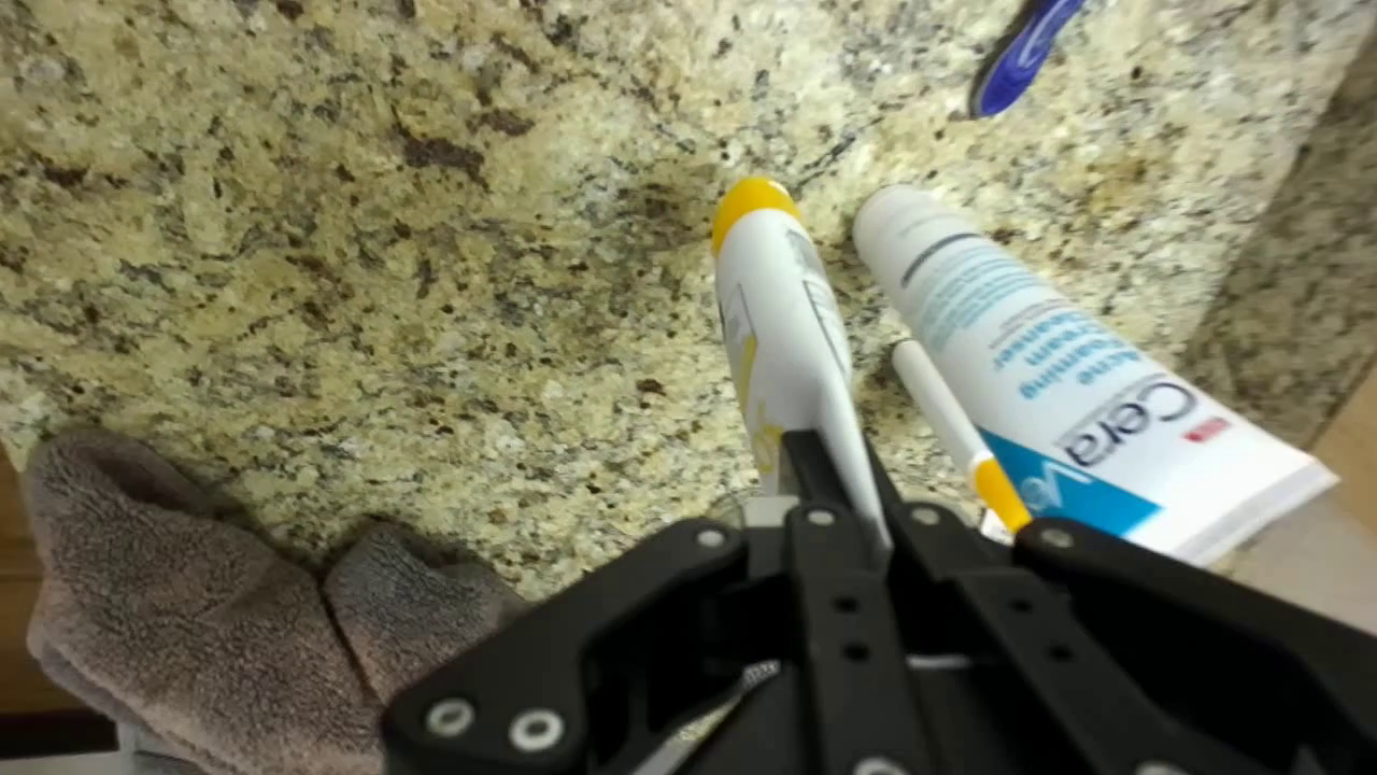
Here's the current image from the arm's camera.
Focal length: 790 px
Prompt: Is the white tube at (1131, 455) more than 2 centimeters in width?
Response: Yes

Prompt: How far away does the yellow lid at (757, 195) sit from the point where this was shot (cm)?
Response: 23.5

